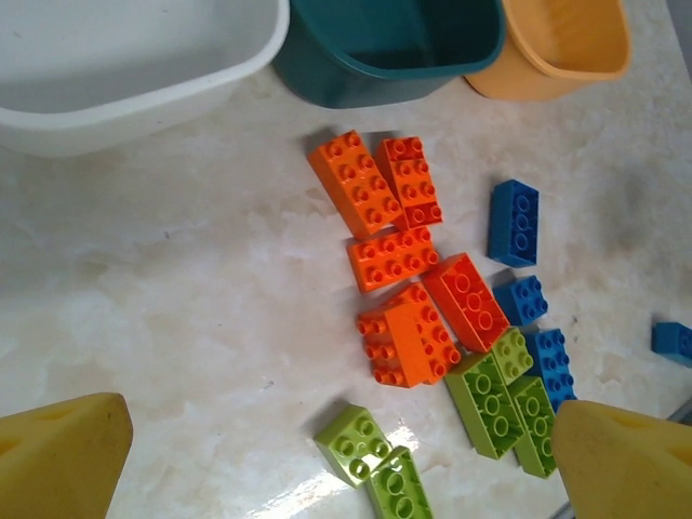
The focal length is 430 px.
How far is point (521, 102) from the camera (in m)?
0.391
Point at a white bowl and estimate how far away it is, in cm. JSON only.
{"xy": [100, 75], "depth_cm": 22.5}
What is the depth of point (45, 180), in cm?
20.8
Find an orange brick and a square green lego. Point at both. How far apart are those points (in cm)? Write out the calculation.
Orange brick: at (342, 162), depth: about 26.7 cm
Square green lego: at (354, 446), depth: about 23.5 cm
Gap across the image: about 16.4 cm
Depth gap = 26.7 - 23.5 = 3.2 cm
Total distance = sqrt(gap across the image^2 + depth gap^2) = sqrt(16.4^2 + 3.2^2) = 16.7 cm
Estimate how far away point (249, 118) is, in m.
0.263
